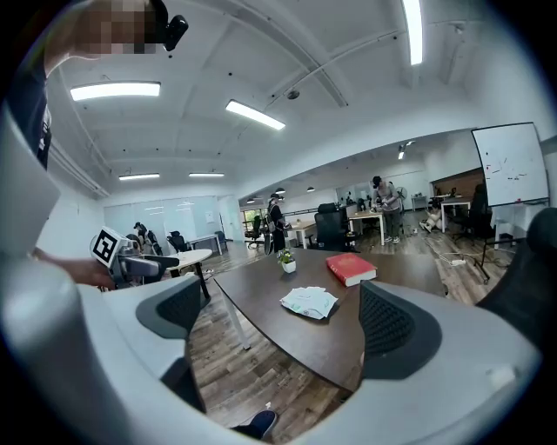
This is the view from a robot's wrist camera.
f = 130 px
Input: Is the point at x=309, y=302 out past 21 cm from the camera? Yes or no?
Output: Yes
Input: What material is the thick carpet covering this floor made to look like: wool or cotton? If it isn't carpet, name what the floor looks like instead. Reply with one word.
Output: Wood
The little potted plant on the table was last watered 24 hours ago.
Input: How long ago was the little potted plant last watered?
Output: It was last watered 24 hours ago.
Input: How far is pixel x=353, y=270 from where the picture was taken, in centimetres?
Output: 56 cm
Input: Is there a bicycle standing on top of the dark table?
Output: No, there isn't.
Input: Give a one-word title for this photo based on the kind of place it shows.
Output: Office
